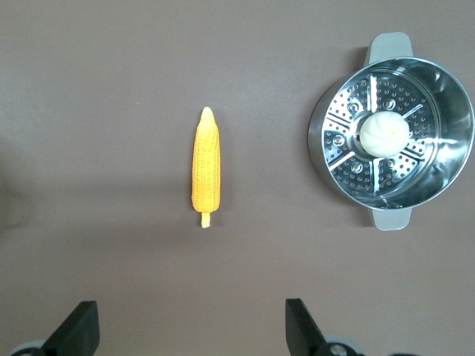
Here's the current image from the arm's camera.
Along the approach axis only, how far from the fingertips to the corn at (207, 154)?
About 371 millimetres.

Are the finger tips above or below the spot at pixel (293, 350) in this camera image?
Above.

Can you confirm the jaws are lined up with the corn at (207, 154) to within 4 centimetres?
no

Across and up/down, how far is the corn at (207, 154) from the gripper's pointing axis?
4 millimetres to the right and 73 millimetres up.

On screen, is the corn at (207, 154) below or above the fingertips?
Above.

